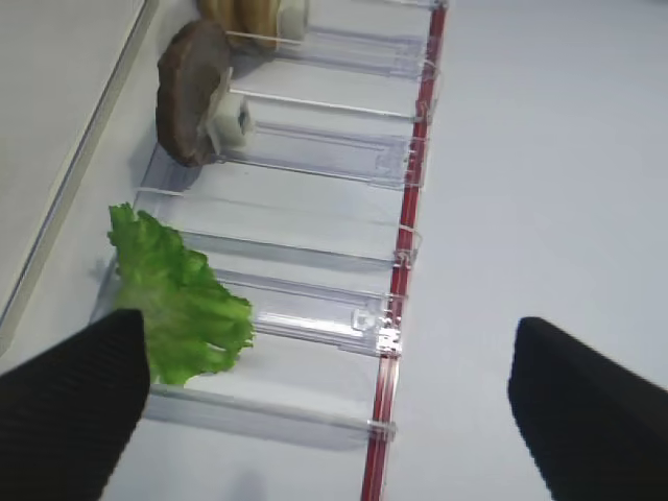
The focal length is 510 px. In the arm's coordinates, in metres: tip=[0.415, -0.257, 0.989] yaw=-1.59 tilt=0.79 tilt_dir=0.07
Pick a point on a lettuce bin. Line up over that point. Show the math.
Lettuce bin: at (314, 314)
Spot straight below the gripper: (362, 408)
Offset right in the image ≈ -0.029 m
Offset up in the image ≈ 0.055 m
Image right, in the arm's axes = (cos(yaw), sin(yaw)) = (cos(-1.59), sin(-1.59)) = (-0.019, -1.000)
Image up, in the arm's axes = (-sin(yaw), cos(yaw)) = (1.000, -0.019)
Move = offset right × image right + offset up × image up = -0.029 × (-0.019, -1.000) + 0.055 × (1.000, -0.019) = (0.056, 0.028) m
Goal = tip + move = (0.415, -0.257) + (0.056, 0.028) = (0.471, -0.229) m
Distance to move = √(0.056² + 0.028²) = 0.063 m
Lined up before moving (within 0.02 m)? 0.063 ≥ 0.02, so no
